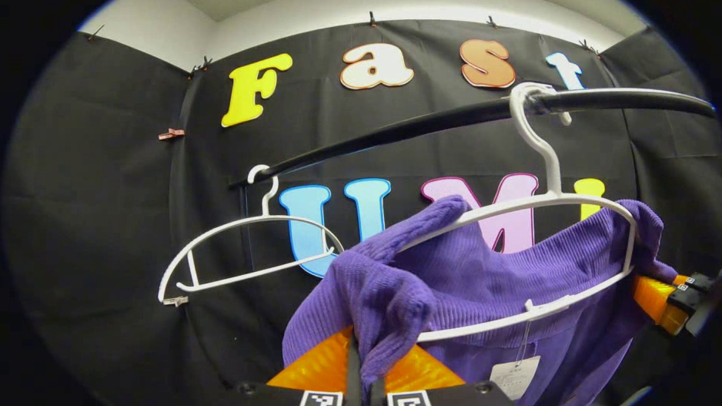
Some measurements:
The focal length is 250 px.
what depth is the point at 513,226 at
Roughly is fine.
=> roughly 55 centimetres
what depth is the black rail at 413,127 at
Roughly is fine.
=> roughly 19 centimetres
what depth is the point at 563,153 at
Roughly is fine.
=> roughly 50 centimetres
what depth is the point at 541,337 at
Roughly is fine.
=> roughly 15 centimetres
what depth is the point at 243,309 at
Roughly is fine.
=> roughly 72 centimetres
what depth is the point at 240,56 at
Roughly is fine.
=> roughly 74 centimetres
